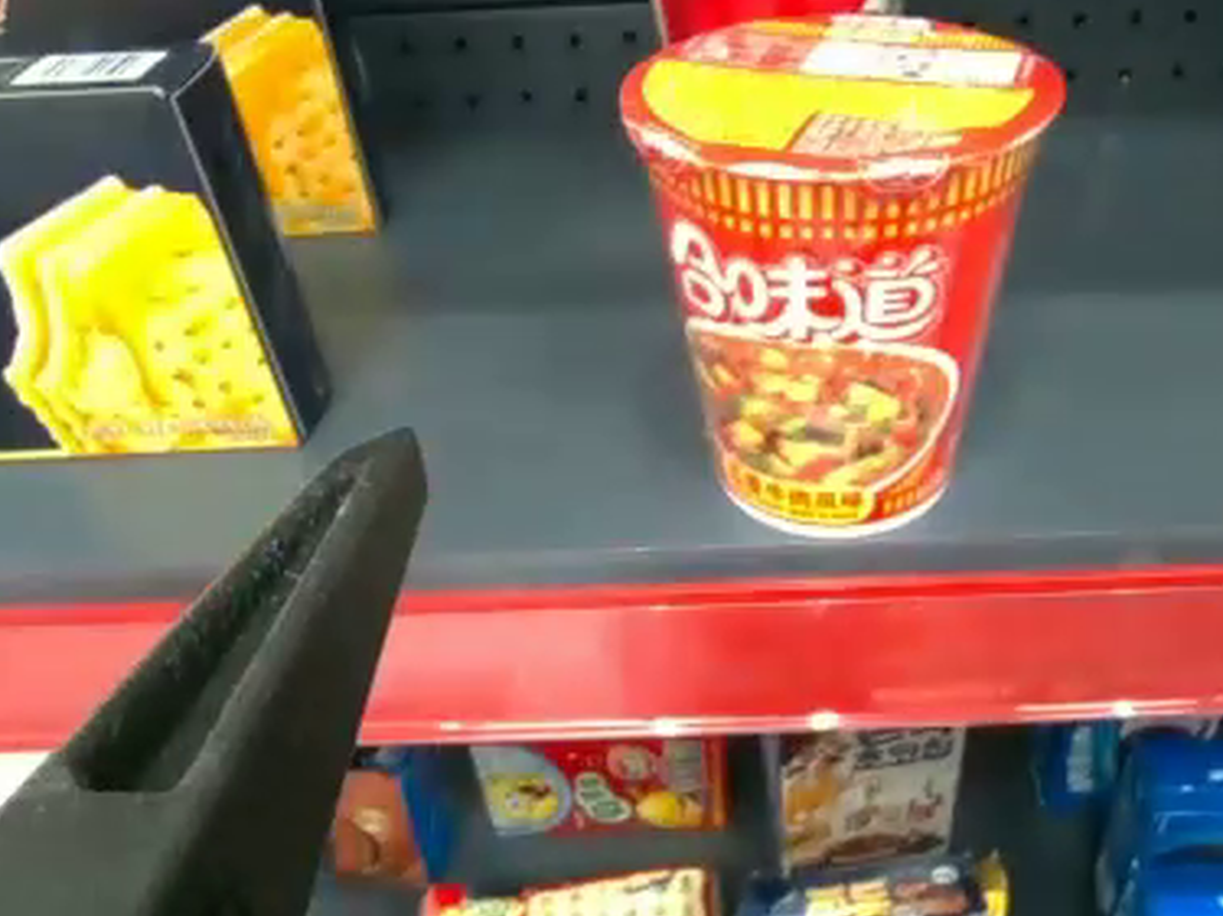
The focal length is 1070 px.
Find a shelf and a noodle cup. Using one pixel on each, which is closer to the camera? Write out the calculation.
Shelf: at (1182, 422), depth ≈ 28.5 cm
Noodle cup: at (839, 275), depth ≈ 20.4 cm
Depths: 20.4 < 28.5
Answer: noodle cup
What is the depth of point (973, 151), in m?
0.191
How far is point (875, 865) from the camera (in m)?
0.455
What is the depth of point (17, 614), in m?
0.251
